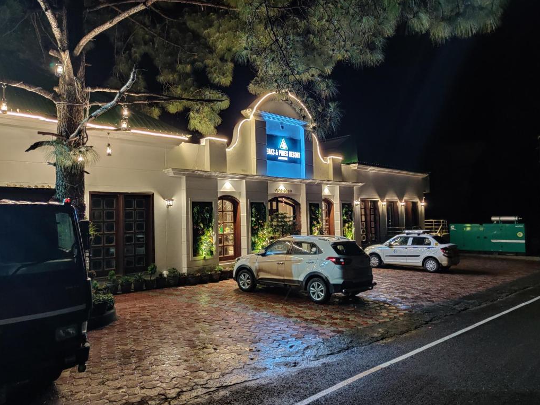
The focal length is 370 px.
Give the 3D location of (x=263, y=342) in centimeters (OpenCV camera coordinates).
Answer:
(-12, 261, 696)

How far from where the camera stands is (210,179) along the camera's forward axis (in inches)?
579

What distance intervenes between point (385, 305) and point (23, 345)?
8.01m

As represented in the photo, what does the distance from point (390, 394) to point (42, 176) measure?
11001 millimetres

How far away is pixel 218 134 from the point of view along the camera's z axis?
1580 centimetres

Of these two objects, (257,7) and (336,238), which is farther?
(336,238)

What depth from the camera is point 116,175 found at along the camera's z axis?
12.6 metres

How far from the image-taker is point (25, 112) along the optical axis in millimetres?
10593

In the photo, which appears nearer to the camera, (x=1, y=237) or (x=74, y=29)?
(x=1, y=237)

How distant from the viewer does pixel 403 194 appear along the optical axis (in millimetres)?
25063

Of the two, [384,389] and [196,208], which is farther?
[196,208]

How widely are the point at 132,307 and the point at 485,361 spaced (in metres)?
7.94

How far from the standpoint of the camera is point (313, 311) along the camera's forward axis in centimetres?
913

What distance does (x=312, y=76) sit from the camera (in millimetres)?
9453

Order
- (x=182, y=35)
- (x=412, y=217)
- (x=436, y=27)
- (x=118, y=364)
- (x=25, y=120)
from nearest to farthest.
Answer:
(x=118, y=364) < (x=436, y=27) < (x=25, y=120) < (x=182, y=35) < (x=412, y=217)

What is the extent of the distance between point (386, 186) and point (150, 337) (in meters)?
19.5

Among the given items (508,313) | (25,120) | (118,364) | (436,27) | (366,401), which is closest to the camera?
(366,401)

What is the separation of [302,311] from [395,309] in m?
2.30

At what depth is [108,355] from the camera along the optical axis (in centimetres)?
633

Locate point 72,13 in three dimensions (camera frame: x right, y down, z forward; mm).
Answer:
(-4614, -4428, 8750)

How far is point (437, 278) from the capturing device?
1381 cm

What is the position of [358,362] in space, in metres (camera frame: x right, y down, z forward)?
(1.39, 2.51, 5.85)

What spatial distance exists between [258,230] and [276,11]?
9507 mm
